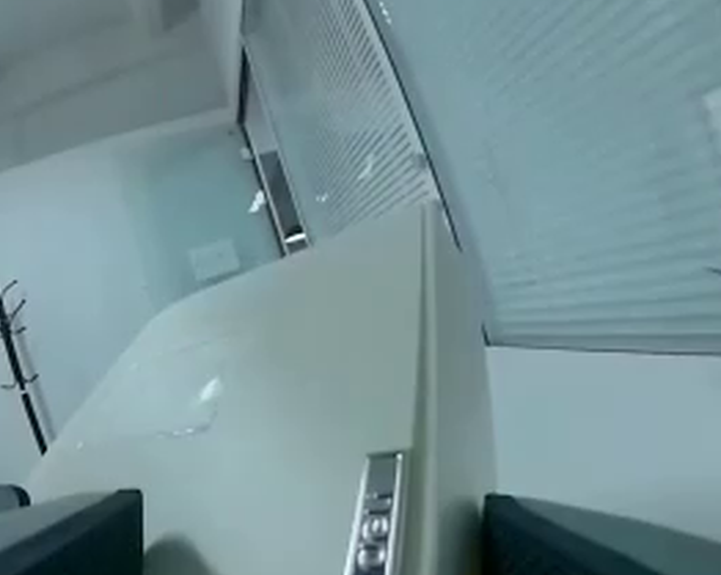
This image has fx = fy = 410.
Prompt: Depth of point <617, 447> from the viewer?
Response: 30.0 centimeters

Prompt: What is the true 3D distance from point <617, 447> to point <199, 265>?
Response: 240.8 centimeters

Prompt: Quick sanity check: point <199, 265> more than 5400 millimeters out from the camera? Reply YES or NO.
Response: NO

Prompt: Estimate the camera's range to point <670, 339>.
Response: 44.0 centimeters

